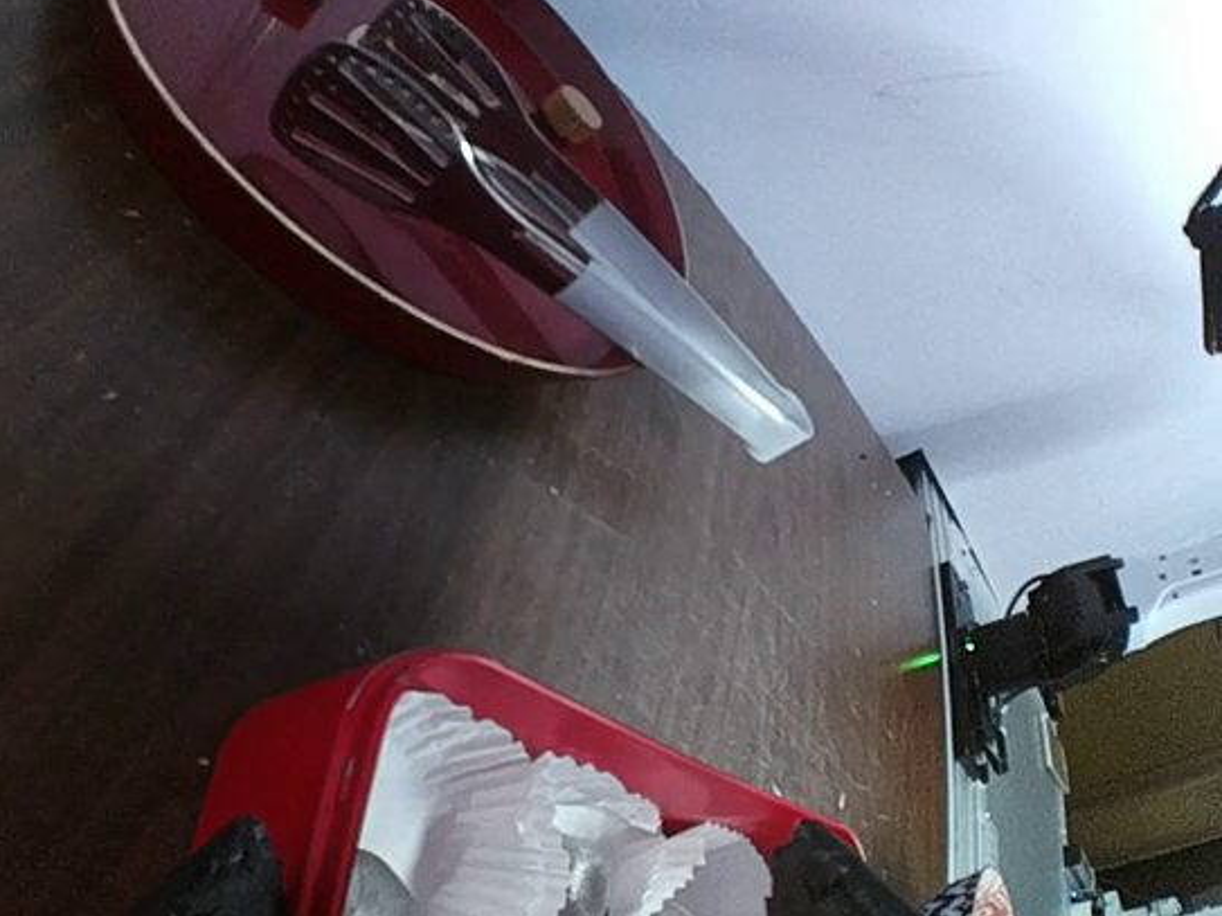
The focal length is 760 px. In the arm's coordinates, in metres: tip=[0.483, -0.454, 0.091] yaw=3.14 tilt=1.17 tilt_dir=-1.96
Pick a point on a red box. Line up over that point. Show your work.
Red box: at (300, 759)
Spot straight below the gripper: (351, 874)
Offset right in the image ≈ -0.019 m
Offset up in the image ≈ 0.017 m
Image right, in the arm's axes = (cos(yaw), sin(yaw)) = (cos(3.14), sin(3.14)) = (-1.000, 0.002)
Image up, in the arm's axes = (-sin(yaw), cos(yaw)) = (-0.002, -1.000)
Move = offset right × image right + offset up × image up = -0.019 × (-1.000, 0.002) + 0.017 × (-0.002, -1.000) = (0.019, -0.017) m
New position = tip + move = (0.483, -0.454) + (0.019, -0.017) = (0.502, -0.471) m
Length of the move = √(0.019² + (-0.017)²) = 0.025 m
Lined up to begin with (within 0.02 m)? 0.025 ≥ 0.02, so no
